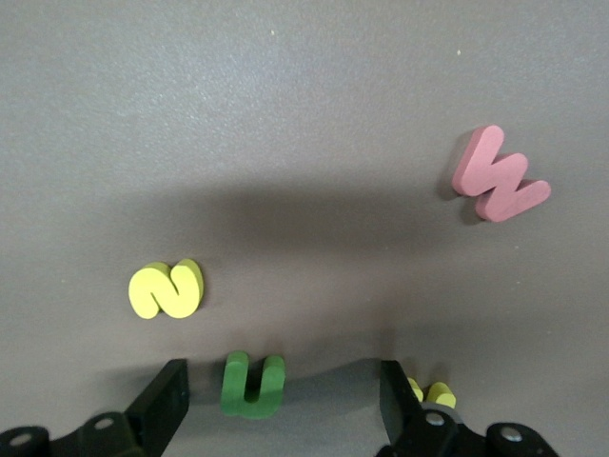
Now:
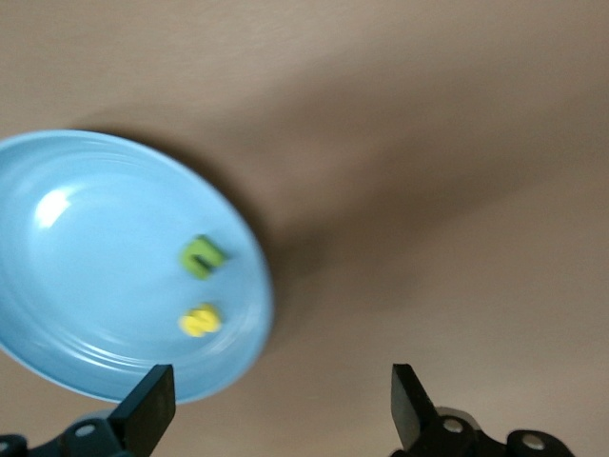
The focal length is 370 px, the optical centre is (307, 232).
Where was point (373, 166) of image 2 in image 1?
out of view
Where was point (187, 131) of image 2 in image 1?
out of view
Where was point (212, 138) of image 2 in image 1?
out of view
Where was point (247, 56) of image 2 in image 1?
out of view
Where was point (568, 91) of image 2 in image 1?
[218, 189]
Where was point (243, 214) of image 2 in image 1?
out of view
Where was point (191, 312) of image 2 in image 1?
out of view
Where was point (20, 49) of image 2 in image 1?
out of view
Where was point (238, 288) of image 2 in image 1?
out of view
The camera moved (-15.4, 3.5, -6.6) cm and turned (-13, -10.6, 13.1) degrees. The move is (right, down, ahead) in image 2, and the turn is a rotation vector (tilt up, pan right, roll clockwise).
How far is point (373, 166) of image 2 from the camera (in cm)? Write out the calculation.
Same point in image 1: out of view, so can't triangulate
Depth ≈ 21.6 cm
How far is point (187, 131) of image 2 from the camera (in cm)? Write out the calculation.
Same point in image 1: out of view, so can't triangulate
Depth ≈ 21.1 cm
